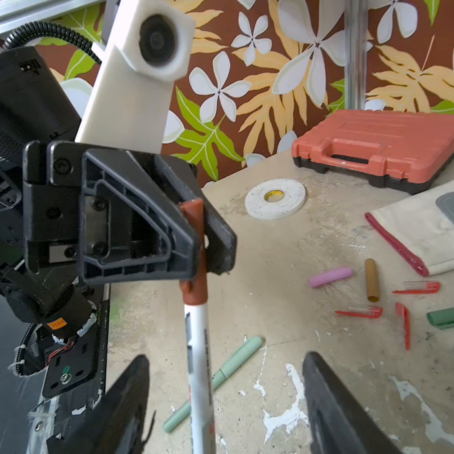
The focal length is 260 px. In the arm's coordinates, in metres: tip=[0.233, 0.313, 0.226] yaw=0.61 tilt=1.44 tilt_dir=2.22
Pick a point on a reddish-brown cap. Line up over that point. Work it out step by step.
Reddish-brown cap: pixel (194, 295)
Going straight down, the gripper lands: below the image
Offset right in the image ≈ -0.009 m
Offset up in the image ≈ 0.021 m
Image right, in the arm's axes = (cos(yaw), sin(yaw)) = (cos(0.61), sin(0.61)) = (0.820, 0.573)
Image up, in the arm's axes = (-sin(yaw), cos(yaw)) = (-0.573, 0.820)
Move = offset right × image right + offset up × image up = -0.009 × (0.820, 0.573) + 0.021 × (-0.573, 0.820) = (-0.019, 0.012) m
Goal = tip + move = (0.233, 0.313) + (-0.019, 0.012) = (0.214, 0.325) m
Distance to move = √((-0.019)² + 0.012²) = 0.022 m
Already lined up (within 0.02 m)? 0.022 ≥ 0.02, so no
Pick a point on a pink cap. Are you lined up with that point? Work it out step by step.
Pink cap: pixel (330, 278)
Going straight down, the gripper lands: below the image
Offset right in the image ≈ 0.094 m
Offset up in the image ≈ 0.201 m
Image right, in the arm's axes = (cos(yaw), sin(yaw)) = (cos(0.61), sin(0.61)) = (0.820, 0.573)
Image up, in the arm's axes = (-sin(yaw), cos(yaw)) = (-0.573, 0.820)
Move = offset right × image right + offset up × image up = 0.094 × (0.820, 0.573) + 0.201 × (-0.573, 0.820) = (-0.038, 0.219) m
Goal = tip + move = (0.233, 0.313) + (-0.038, 0.219) = (0.195, 0.532) m
Distance to move = √((-0.038)² + 0.219²) = 0.222 m
Lined up (within 0.02 m)? 0.222 ≥ 0.02, so no
